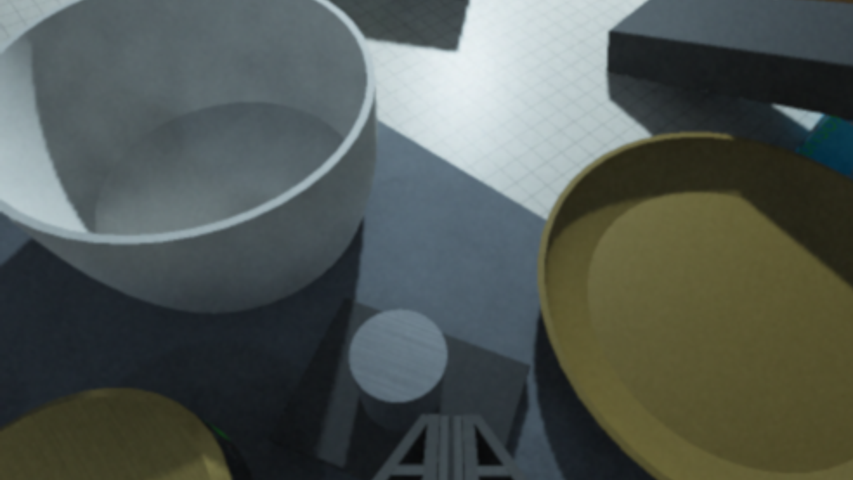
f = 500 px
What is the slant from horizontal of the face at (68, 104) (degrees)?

84 deg

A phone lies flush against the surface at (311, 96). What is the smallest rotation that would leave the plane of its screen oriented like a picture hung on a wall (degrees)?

14 deg

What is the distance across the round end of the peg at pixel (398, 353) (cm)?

2.9 centimeters

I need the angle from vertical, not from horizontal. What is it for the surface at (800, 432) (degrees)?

90 deg

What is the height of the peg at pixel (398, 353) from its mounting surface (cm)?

3.6 centimeters

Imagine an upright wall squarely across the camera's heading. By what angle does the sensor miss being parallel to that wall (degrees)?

56 deg

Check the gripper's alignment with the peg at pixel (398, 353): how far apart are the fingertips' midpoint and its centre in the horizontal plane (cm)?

3.0 centimeters

